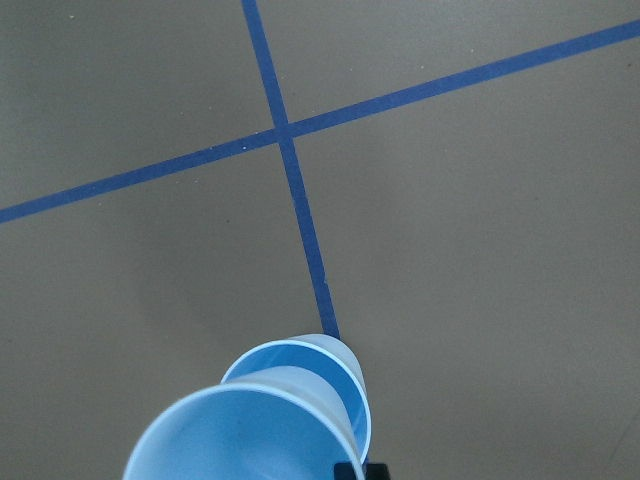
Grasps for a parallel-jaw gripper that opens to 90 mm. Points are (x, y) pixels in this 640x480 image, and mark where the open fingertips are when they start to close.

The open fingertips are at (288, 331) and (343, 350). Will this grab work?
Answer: No

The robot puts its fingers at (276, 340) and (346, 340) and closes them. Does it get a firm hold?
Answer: No

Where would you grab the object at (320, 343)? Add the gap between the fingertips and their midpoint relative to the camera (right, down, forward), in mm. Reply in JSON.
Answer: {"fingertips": [[325, 367], [351, 329]], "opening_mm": 30, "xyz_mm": [12, 71, 297]}

